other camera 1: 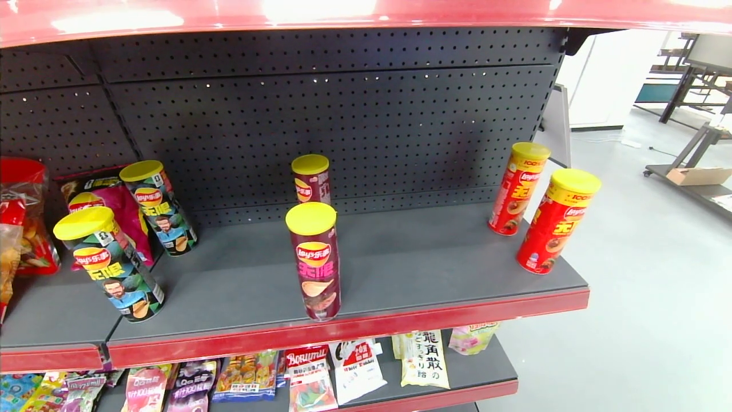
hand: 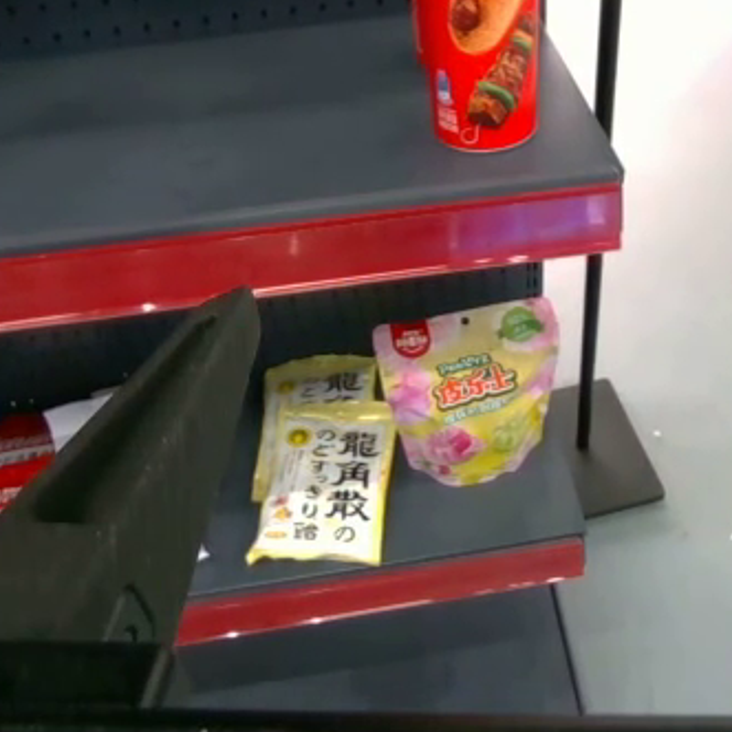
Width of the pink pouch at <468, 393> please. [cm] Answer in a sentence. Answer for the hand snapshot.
The real width of the pink pouch at <468, 393> is roughly 16.4 centimeters.
